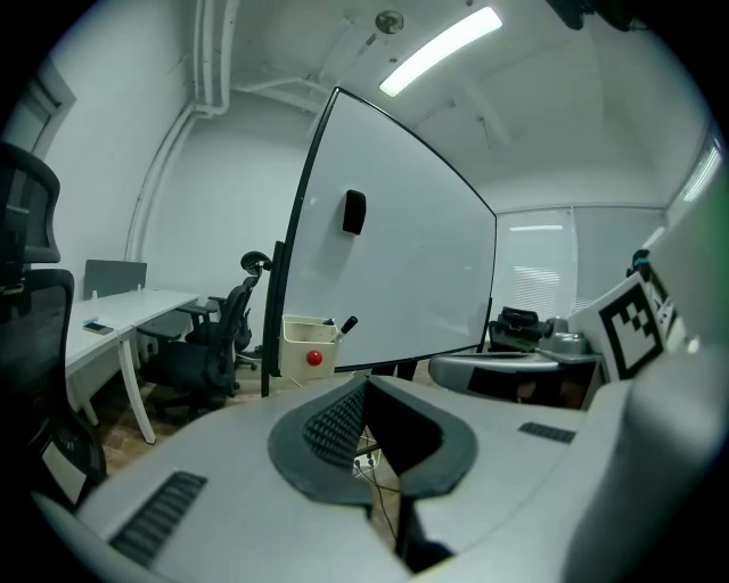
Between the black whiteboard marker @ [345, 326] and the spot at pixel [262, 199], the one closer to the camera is the black whiteboard marker @ [345, 326].
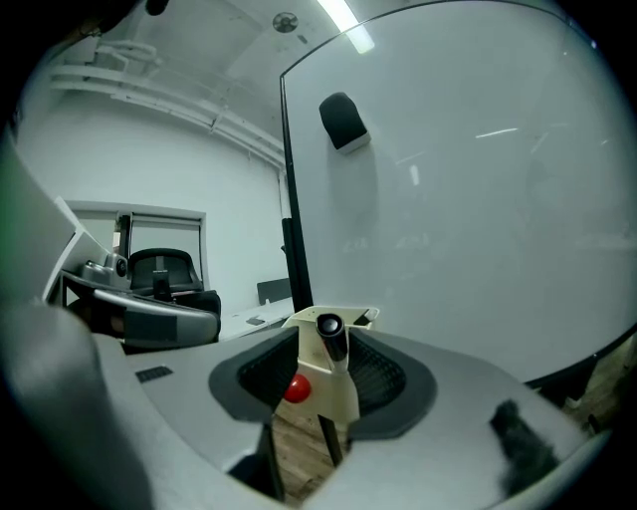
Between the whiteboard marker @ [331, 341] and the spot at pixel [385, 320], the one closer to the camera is the whiteboard marker @ [331, 341].
